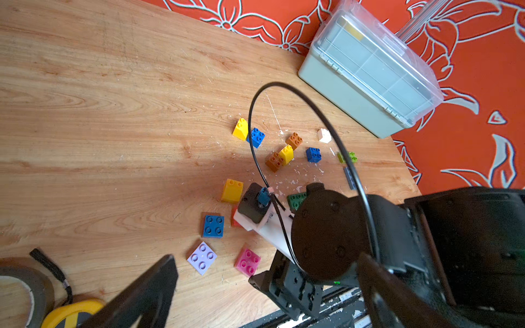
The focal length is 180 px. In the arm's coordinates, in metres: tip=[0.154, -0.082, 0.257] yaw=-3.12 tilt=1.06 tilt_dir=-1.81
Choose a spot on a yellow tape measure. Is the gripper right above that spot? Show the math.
Yellow tape measure: pixel (66, 317)
Where the gripper would land: (200, 269)
Error right in the image: about -0.135 m
Error up in the image: about -0.043 m
Image right, in the arm's axes = (cos(yaw), sin(yaw)) = (cos(-3.12), sin(-3.12)) = (-1.000, -0.022)
Image up, in the arm's axes = (-sin(yaw), cos(yaw)) = (0.022, -1.000)
Move = error right * image right + error up * image up = -0.135 * (-1.000, -0.022) + (-0.043) * (0.022, -1.000) = (0.134, 0.046) m
Goal = tip + move = (0.154, -0.082) + (0.134, 0.046) = (0.288, -0.036) m
Length of the move = sqrt(0.134^2 + 0.046^2) = 0.142 m
Lined up (within 0.02 m)? 0.142 >= 0.02, so no
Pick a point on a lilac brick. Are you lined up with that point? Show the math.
Lilac brick: pixel (203, 256)
Where the gripper would land: (200, 269)
Error right in the image: about 0.001 m
Error up in the image: about 0.016 m
Image right, in the arm's axes = (cos(yaw), sin(yaw)) = (cos(-3.12), sin(-3.12)) = (-1.000, -0.022)
Image up, in the arm's axes = (-sin(yaw), cos(yaw)) = (0.022, -1.000)
Move = error right * image right + error up * image up = 0.001 * (-1.000, -0.022) + 0.016 * (0.022, -1.000) = (-0.001, -0.016) m
Goal = tip + move = (0.154, -0.082) + (-0.001, -0.016) = (0.153, -0.098) m
Length of the move = sqrt((-0.001)^2 + (-0.016)^2) = 0.016 m
Lined up (within 0.02 m)? 0.016 < 0.02, so yes
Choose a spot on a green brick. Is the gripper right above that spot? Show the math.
Green brick: pixel (292, 199)
Where the gripper would land: (200, 269)
Error right in the image: about 0.177 m
Error up in the image: about 0.128 m
Image right, in the arm's axes = (cos(yaw), sin(yaw)) = (cos(-3.12), sin(-3.12)) = (-1.000, -0.022)
Image up, in the arm's axes = (-sin(yaw), cos(yaw)) = (0.022, -1.000)
Move = error right * image right + error up * image up = 0.177 * (-1.000, -0.022) + 0.128 * (0.022, -1.000) = (-0.174, -0.132) m
Goal = tip + move = (0.154, -0.082) + (-0.174, -0.132) = (-0.020, -0.214) m
Length of the move = sqrt((-0.174)^2 + (-0.132)^2) = 0.218 m
Lined up (within 0.02 m)? 0.218 >= 0.02, so no
